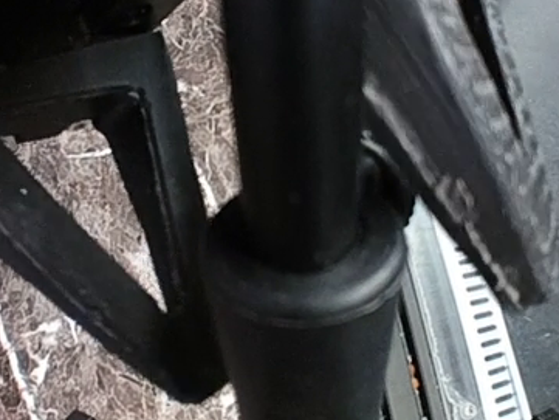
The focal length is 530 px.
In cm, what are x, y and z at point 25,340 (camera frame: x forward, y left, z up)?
(31.1, 16.3, -8.6)

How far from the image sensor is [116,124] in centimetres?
11.0

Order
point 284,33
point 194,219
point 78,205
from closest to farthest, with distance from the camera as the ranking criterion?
point 284,33, point 194,219, point 78,205

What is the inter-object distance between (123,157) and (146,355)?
46mm

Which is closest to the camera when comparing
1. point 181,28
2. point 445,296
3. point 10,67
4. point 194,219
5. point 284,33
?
point 284,33

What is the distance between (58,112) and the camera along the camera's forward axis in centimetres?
9.3

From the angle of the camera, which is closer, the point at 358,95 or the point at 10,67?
the point at 358,95

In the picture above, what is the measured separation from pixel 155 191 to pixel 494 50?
0.222ft

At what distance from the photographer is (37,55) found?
0.087 meters

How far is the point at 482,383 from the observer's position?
0.356 metres

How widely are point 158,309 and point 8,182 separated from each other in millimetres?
32

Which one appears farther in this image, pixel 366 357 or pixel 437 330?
pixel 437 330

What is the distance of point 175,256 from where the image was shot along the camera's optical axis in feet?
0.320

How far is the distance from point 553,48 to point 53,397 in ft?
1.911

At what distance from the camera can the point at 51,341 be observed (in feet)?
1.032

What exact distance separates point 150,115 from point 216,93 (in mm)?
317

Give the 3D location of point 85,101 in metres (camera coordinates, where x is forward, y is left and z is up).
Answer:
(0.096, 0.037, 0.020)

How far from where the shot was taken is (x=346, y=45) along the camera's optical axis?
0.038 meters

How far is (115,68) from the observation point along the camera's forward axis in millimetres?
100

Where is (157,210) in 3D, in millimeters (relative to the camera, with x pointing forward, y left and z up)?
(101, 24, 0)

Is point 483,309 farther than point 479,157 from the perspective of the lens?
Yes

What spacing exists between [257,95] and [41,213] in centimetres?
5.3

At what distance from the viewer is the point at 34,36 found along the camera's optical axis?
0.089 metres
